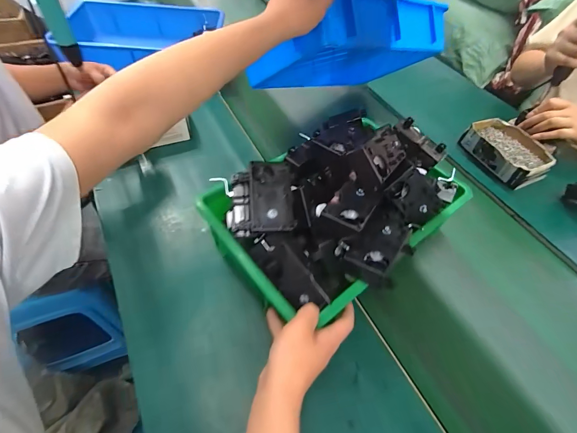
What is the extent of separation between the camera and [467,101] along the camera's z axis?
3.236ft

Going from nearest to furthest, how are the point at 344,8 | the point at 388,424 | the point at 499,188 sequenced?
the point at 388,424 < the point at 344,8 < the point at 499,188

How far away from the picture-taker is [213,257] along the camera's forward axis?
22.07 inches

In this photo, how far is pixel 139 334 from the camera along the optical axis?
51.5 cm

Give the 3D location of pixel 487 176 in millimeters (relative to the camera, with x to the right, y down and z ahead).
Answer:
(459, -91, 728)

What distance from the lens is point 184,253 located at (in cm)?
56.4

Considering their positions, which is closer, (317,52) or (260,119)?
(317,52)

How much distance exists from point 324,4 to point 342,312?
0.46 metres

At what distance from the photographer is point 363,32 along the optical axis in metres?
0.55

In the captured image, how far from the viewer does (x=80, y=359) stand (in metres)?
0.96

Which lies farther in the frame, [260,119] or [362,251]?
[260,119]

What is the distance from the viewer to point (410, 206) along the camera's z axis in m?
0.52

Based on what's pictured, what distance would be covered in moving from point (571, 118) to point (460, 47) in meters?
1.15

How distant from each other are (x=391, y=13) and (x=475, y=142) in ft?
1.20

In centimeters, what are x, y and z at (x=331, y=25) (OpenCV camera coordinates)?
(7.1, -31.2, 51.6)

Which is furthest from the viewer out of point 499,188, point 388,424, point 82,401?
point 82,401

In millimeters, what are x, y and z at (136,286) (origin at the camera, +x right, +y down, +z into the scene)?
(-264, 121, 548)

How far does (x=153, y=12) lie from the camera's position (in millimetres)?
969

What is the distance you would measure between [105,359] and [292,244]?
0.92 m

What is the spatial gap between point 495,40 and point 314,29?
1.50m

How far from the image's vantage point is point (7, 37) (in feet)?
3.42

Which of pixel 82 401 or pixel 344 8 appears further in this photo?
pixel 82 401

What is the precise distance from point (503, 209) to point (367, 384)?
1.614 feet
